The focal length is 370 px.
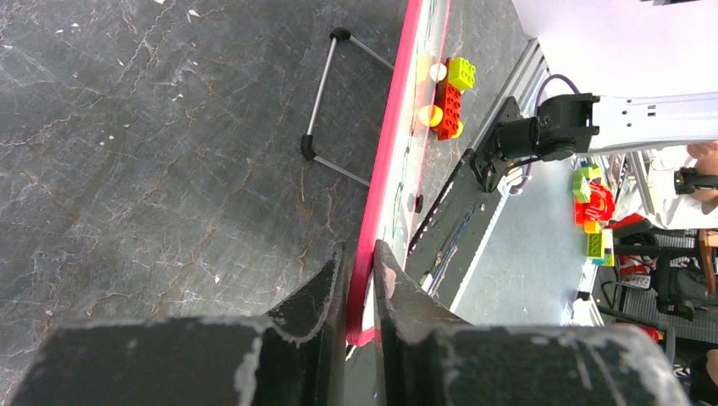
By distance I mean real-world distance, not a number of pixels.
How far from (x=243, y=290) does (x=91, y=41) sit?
0.217 m

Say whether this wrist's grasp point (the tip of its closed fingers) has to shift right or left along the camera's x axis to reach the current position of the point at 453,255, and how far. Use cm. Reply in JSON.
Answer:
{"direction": "right", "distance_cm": 12.9}

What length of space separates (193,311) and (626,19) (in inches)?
33.19

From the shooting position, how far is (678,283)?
3345 mm

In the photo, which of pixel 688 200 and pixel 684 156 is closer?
pixel 684 156

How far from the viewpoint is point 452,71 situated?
48.9 centimetres

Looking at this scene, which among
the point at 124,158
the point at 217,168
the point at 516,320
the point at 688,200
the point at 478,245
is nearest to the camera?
the point at 124,158

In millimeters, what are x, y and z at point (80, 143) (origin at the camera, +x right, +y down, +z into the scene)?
(-193, -41, 246)

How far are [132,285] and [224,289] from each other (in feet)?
0.223

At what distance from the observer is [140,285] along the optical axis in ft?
0.871

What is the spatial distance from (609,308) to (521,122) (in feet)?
13.173

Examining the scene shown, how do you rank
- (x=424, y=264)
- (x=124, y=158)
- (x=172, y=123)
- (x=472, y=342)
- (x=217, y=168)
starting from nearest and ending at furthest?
(x=472, y=342), (x=124, y=158), (x=172, y=123), (x=217, y=168), (x=424, y=264)

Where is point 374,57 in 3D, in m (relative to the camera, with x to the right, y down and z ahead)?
(0.012, -0.176, 0.439)

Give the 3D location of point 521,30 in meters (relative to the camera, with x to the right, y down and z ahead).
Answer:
(0.311, -0.347, 0.724)

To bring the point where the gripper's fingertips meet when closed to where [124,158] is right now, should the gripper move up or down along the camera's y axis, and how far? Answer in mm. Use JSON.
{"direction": "up", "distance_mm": 51}

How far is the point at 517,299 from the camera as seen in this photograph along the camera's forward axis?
0.646 metres

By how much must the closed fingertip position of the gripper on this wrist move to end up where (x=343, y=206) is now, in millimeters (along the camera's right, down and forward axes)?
(-21, -16, 247)

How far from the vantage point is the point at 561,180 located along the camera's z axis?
815mm

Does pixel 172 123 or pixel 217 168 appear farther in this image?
pixel 217 168

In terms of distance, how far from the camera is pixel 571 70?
789mm

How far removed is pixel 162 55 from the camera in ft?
0.926

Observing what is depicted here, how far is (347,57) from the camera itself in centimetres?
41.0

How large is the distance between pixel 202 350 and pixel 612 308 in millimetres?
4661

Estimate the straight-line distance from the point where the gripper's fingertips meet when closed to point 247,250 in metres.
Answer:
0.201

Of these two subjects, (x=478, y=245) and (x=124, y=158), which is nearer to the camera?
(x=124, y=158)

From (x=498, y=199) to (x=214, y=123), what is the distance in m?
0.474

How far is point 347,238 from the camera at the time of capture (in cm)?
39.9
